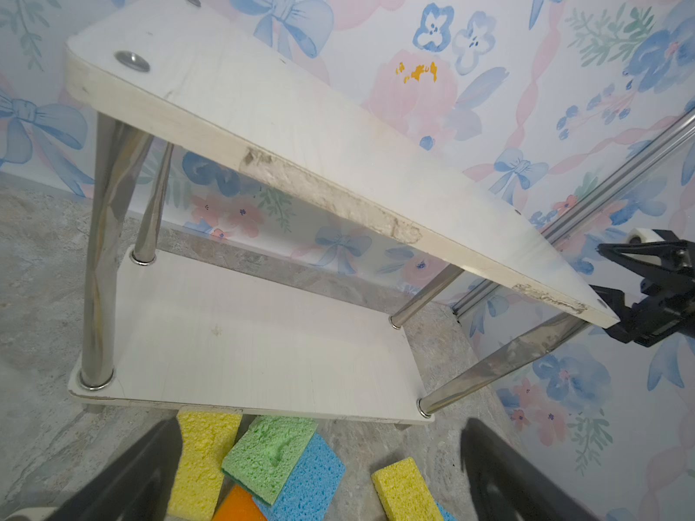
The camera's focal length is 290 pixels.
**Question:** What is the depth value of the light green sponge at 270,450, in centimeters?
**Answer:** I'd say 33.7 centimeters.

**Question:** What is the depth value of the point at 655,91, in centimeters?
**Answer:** I'd say 62.5 centimeters.

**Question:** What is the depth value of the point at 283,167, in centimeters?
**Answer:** I'd say 13.8 centimeters.

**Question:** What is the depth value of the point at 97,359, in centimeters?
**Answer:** I'd say 23.3 centimeters.

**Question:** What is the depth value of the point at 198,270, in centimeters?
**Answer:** I'd say 40.9 centimeters.

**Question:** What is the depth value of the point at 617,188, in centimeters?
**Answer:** I'd say 74.1 centimeters.

